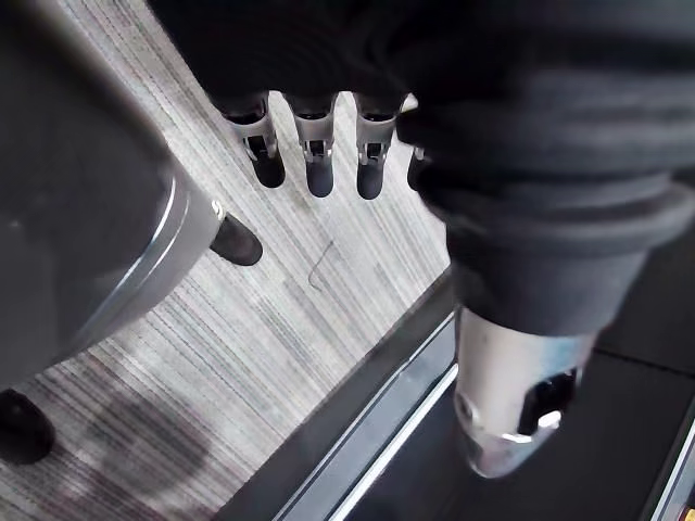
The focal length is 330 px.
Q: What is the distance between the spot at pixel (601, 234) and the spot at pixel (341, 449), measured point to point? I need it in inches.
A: 23.7 inches
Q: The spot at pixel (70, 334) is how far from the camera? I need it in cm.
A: 15.2 centimetres
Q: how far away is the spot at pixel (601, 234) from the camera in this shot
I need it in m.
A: 0.059 metres
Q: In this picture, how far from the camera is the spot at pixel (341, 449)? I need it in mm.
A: 569 millimetres
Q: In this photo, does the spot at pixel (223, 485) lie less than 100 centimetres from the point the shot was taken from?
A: Yes
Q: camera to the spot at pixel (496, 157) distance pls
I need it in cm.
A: 5.7 centimetres
